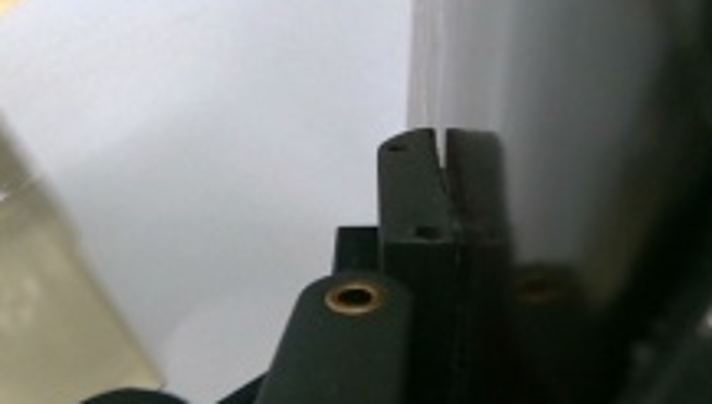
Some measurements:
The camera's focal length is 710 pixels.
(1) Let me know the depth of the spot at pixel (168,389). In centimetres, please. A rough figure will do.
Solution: 31 centimetres.
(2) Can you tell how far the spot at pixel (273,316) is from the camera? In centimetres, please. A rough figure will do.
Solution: 33 centimetres.
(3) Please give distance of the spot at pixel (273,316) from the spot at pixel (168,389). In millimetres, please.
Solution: 54 millimetres.
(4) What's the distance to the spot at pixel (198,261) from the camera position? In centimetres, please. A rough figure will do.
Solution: 35 centimetres.
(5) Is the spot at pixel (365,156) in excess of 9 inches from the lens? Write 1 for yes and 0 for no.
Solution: 1
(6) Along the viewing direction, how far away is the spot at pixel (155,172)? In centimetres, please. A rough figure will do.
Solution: 38 centimetres.
